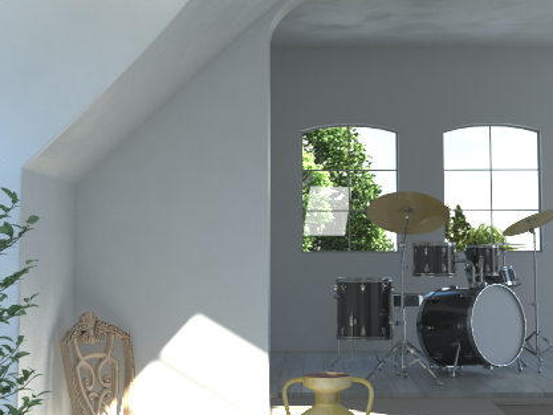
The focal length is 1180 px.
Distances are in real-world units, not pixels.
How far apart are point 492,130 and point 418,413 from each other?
4883mm

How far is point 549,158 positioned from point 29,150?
726cm

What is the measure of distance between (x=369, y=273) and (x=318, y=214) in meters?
0.76

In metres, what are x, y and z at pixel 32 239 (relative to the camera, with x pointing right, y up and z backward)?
(-1.09, -0.14, -5.31)

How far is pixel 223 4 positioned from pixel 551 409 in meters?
3.88

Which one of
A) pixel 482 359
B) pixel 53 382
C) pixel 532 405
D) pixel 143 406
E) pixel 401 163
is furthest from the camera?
pixel 401 163

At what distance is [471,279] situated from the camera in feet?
32.1

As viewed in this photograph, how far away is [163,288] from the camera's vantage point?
626 centimetres

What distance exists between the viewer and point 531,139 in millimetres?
11470

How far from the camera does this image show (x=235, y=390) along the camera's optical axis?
6229 mm

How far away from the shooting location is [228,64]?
20.7 ft

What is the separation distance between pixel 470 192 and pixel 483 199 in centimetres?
14

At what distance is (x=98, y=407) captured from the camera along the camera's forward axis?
5.91 metres

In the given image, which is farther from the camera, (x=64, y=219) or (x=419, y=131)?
(x=419, y=131)

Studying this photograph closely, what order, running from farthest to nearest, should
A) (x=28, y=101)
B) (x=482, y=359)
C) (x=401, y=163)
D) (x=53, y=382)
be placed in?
(x=401, y=163)
(x=482, y=359)
(x=53, y=382)
(x=28, y=101)

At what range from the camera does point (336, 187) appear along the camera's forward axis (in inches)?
453

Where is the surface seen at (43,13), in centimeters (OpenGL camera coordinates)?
(-98, 81, -492)

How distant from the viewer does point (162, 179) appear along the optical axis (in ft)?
20.6

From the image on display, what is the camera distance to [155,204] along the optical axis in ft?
20.6

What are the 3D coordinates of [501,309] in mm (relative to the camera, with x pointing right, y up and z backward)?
(1738, -783, -9100)

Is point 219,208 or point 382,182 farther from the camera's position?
point 382,182

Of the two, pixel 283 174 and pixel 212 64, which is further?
pixel 283 174

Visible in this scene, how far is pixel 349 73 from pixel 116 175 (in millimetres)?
5511
